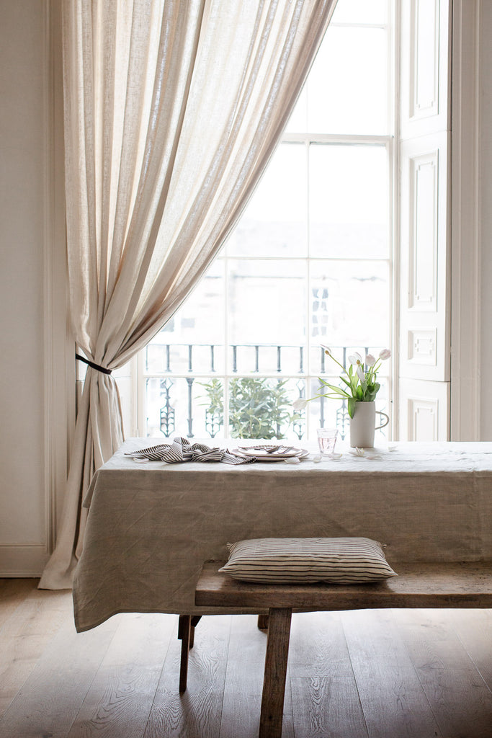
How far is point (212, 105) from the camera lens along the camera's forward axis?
9.56 ft

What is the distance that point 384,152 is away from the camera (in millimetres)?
3592

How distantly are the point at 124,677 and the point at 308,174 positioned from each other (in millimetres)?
2617

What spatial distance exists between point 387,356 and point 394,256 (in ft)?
4.55

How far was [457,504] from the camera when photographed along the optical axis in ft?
6.59

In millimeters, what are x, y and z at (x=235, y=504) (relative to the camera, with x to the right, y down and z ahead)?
(-33, 419, 2004)

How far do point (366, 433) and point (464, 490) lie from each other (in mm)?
448

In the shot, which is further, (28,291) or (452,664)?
(28,291)

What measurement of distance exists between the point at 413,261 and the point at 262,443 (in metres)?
1.55

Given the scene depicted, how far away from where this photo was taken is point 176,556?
2002mm

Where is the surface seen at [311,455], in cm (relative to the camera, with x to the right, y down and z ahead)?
(23, 30, 227)

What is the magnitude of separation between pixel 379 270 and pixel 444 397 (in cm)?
84

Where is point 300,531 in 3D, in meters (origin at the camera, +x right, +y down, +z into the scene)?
(0.17, 0.50, 2.00)

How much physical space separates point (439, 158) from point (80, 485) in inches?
92.6

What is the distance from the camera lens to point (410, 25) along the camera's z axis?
339 centimetres

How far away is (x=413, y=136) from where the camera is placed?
3379 millimetres

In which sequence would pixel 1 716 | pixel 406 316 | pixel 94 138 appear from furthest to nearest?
pixel 406 316
pixel 94 138
pixel 1 716

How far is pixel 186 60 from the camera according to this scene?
2.86 metres

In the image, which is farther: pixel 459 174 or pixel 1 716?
pixel 459 174

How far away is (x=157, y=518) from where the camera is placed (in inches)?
79.0

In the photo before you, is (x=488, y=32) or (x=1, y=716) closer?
(x=1, y=716)

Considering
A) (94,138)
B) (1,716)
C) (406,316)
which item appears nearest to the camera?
(1,716)

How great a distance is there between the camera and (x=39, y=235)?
3027mm
